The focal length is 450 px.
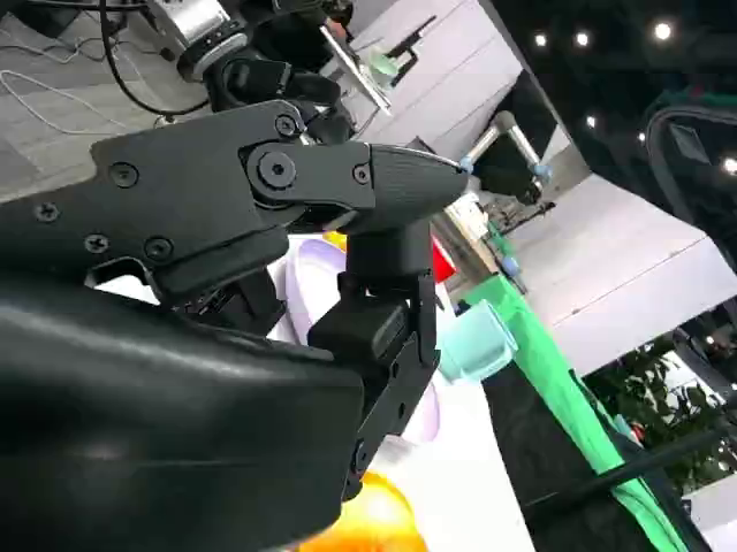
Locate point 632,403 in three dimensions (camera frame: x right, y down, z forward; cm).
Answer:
(227.3, 106.3, 385.3)

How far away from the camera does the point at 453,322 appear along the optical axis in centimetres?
59.4

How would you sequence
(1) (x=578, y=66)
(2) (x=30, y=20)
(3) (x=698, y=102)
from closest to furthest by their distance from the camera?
(2) (x=30, y=20) → (3) (x=698, y=102) → (1) (x=578, y=66)

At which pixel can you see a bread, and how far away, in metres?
(371, 521), 0.204 metres

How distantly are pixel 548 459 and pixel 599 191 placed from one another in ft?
9.05

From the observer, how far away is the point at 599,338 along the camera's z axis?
2.58 meters

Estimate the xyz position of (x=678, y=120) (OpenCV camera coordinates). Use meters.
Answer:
(2.457, -1.271, 3.539)

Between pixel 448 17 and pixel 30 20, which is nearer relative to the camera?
pixel 30 20

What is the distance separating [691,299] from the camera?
2.46 meters

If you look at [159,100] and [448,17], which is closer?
[159,100]

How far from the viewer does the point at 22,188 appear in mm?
1121

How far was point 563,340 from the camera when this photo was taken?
2.59 m

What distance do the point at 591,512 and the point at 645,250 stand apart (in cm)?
224.2

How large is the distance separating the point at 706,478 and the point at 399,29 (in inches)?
149.05

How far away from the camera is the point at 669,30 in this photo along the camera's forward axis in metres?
3.09

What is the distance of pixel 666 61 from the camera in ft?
10.79

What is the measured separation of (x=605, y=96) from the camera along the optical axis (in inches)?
157.01

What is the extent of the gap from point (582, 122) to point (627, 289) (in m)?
2.57
